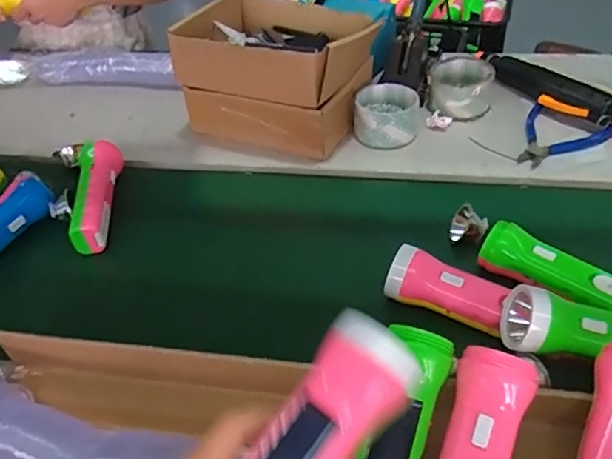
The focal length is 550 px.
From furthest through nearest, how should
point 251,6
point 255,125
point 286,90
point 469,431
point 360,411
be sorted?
point 251,6, point 255,125, point 286,90, point 469,431, point 360,411

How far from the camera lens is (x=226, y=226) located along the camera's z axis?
702 mm

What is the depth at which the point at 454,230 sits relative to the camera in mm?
587

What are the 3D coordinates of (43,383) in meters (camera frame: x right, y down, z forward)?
(-0.230, 0.134, 0.481)

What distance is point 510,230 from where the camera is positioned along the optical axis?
52.9cm

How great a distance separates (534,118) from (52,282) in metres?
0.66

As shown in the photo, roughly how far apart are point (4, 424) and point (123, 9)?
930 mm

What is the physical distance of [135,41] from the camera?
115.5 centimetres

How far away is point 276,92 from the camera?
26.19 inches

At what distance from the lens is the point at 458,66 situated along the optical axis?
2.598 feet

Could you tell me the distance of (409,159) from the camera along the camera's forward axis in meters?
0.70

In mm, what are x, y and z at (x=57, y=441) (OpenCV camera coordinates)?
(-181, 154, 400)

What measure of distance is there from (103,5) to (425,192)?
78.5 centimetres

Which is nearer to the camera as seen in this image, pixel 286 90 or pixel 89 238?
pixel 89 238

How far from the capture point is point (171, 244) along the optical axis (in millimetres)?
695

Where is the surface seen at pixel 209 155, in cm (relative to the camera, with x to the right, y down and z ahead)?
(-12.8, -9.9, 73.2)

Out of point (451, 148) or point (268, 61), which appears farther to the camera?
point (451, 148)

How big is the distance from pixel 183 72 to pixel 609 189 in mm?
544

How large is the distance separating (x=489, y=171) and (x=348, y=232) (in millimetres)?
189

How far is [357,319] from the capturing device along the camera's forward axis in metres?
0.31

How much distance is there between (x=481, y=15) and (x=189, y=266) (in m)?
1.03

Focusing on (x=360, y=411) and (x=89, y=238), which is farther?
(x=89, y=238)

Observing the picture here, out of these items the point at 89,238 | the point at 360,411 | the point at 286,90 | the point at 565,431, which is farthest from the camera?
the point at 286,90
